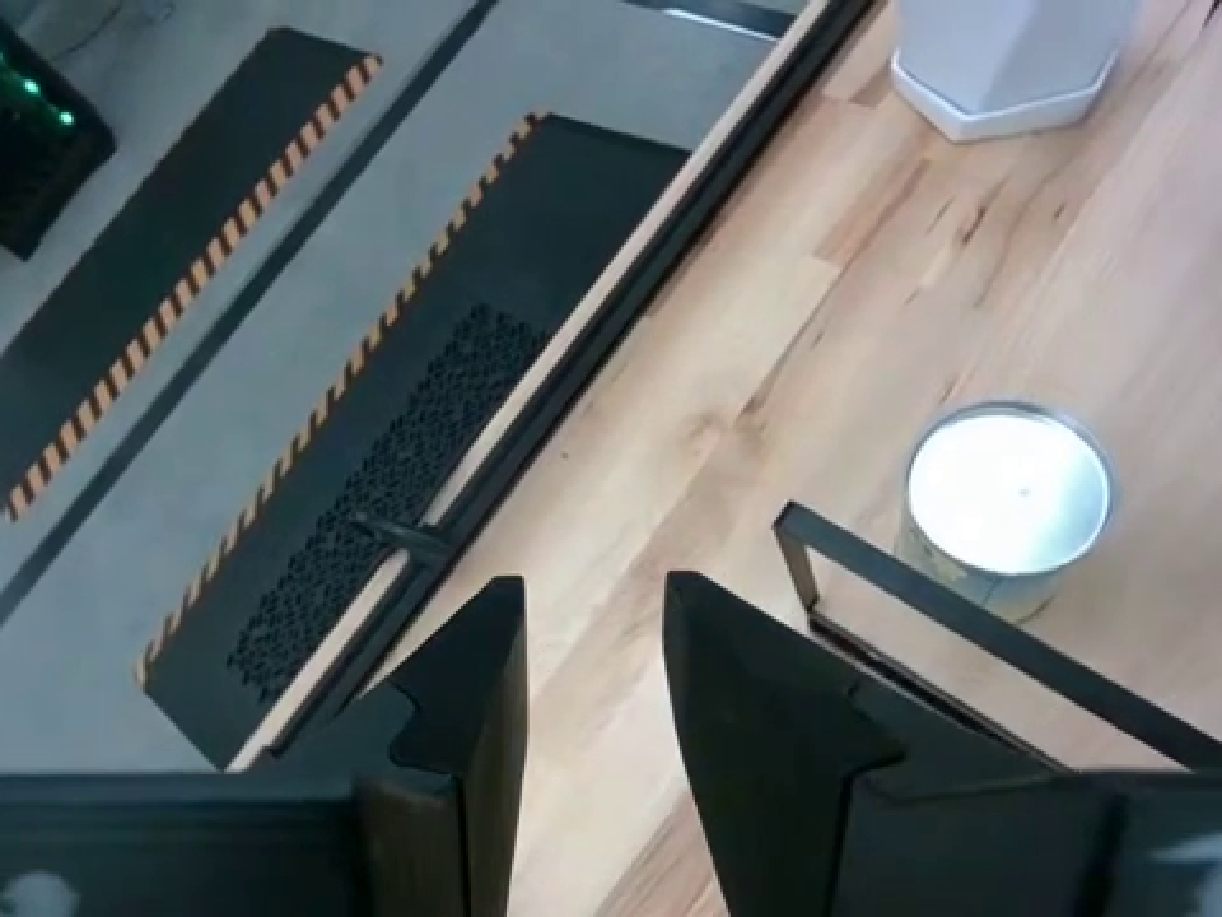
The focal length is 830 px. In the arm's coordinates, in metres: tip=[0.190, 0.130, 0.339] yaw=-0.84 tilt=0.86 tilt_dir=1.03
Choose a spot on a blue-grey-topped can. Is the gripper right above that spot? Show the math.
Blue-grey-topped can: at (1009, 480)
Going straight down, the gripper lands at: (778, 804)
Offset right in the image ~ 0.105 m
Offset up in the image ~ 0.098 m
Image right, in the arm's axes = (cos(yaw), sin(yaw)) = (cos(-0.84), sin(-0.84)) = (0.667, -0.745)
Image up, in the arm's axes = (-sin(yaw), cos(yaw)) = (0.745, 0.667)
Move = offset right * image right + offset up * image up = 0.105 * (0.667, -0.745) + 0.098 * (0.745, 0.667) = (0.143, -0.013) m
Goal = tip + move = (0.190, 0.130) + (0.143, -0.013) = (0.333, 0.117) m
Length of the move = sqrt(0.143**2 + (-0.013)**2) = 0.144 m
Lined up (within 0.02 m)? 0.144 >= 0.02, so no
